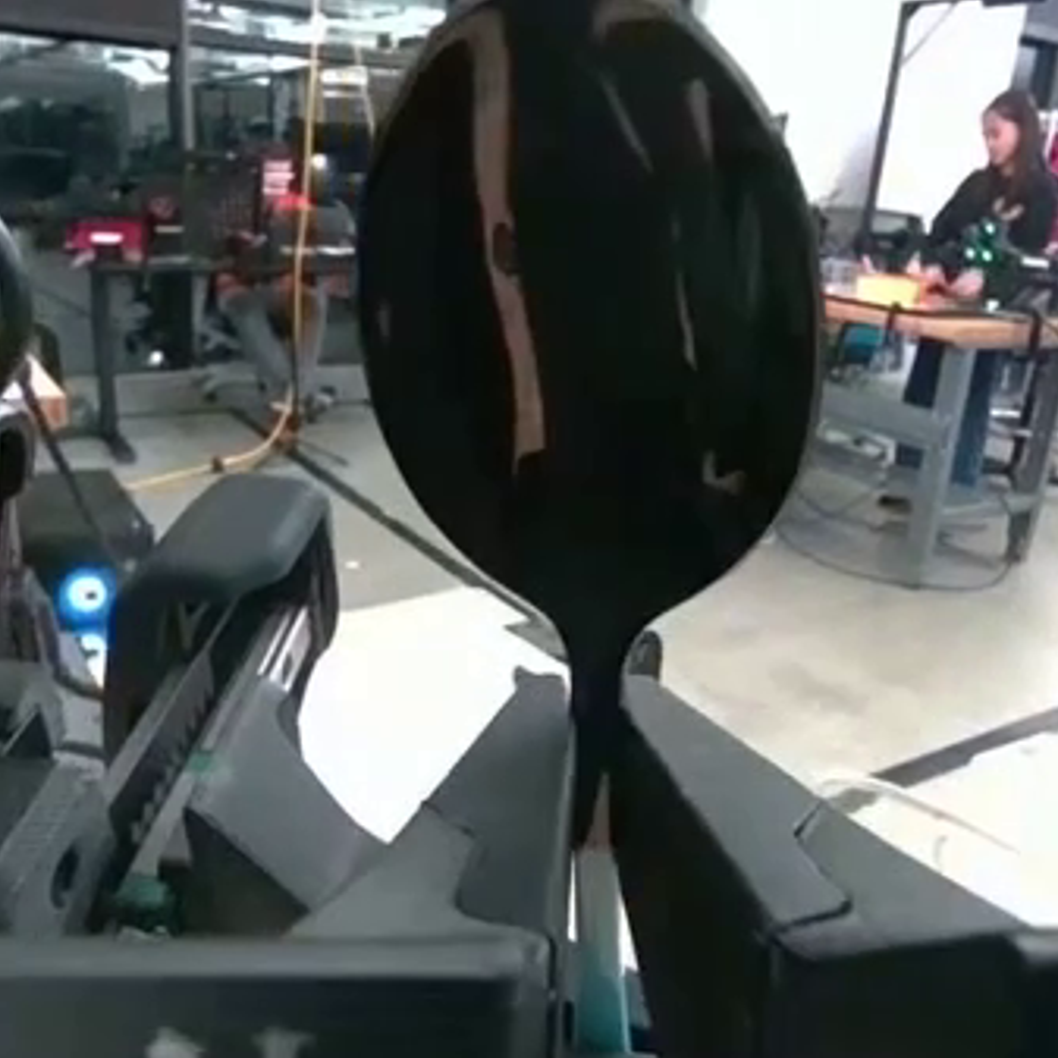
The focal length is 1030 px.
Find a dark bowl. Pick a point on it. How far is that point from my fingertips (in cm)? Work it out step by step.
Where the fingertips would meet: at (612, 726), depth ~ 10.9 cm
Dark bowl: at (591, 343), depth ~ 9.3 cm
Forward = object depth - fingertip depth = 9.3 - 10.9 = -1.6 cm
Right of the fingertips ~ -0.3 cm
Down from the fingertips ~ -3.8 cm
Total distance = sqrt(forward**2 + right**2 + down**2) = sqrt((-1.6)**2 + (-0.3)**2 + (-3.8)**2) = 4.1 cm
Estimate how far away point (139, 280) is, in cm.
433.0
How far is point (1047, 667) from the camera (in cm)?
275.8
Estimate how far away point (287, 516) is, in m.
0.187
